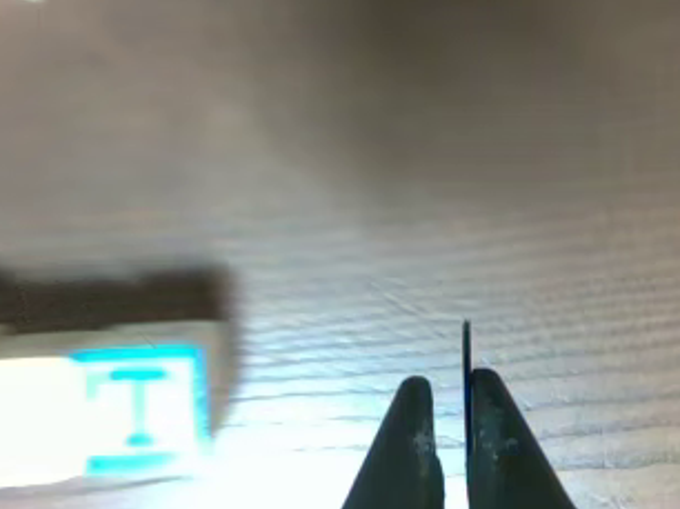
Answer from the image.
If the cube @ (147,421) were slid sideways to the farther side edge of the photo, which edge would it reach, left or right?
Right

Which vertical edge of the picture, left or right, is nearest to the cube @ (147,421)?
Left

